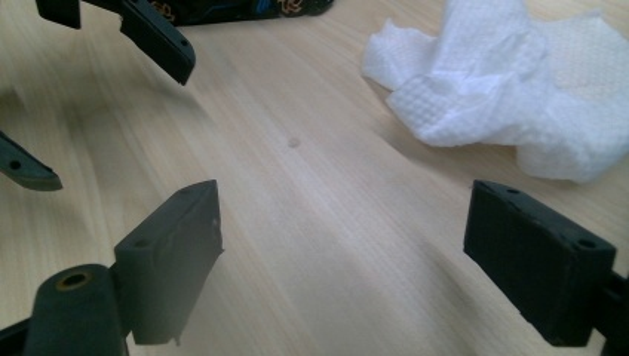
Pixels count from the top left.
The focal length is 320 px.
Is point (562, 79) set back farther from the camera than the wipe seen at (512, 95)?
yes
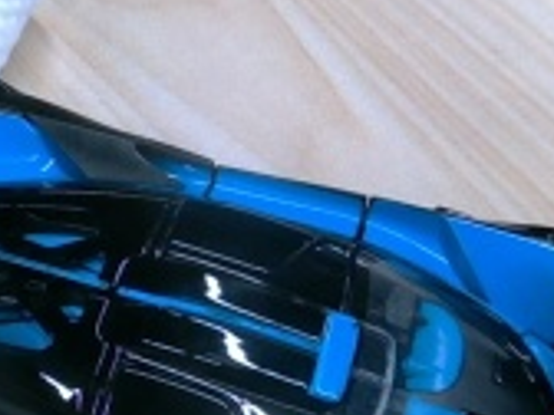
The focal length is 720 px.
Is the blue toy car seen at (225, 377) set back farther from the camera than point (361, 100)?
no
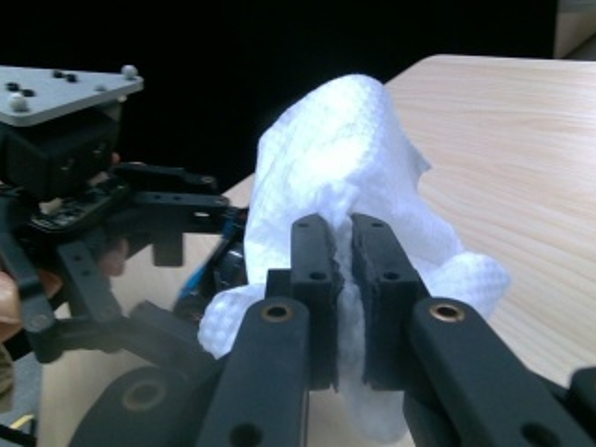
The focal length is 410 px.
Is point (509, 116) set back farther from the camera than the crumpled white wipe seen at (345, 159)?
yes
